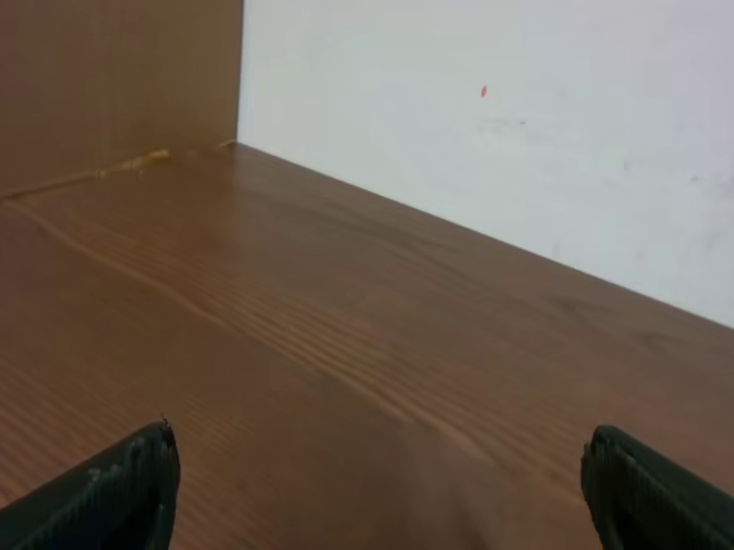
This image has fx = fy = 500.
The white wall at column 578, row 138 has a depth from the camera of 53 centimeters.
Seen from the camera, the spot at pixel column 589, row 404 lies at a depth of 39 centimeters.
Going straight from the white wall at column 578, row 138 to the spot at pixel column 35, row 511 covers 57 centimeters.
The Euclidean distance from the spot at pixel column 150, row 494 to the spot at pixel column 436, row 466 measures 25 centimeters.
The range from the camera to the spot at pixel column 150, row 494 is 9 centimeters.
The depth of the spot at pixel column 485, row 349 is 43 centimeters.
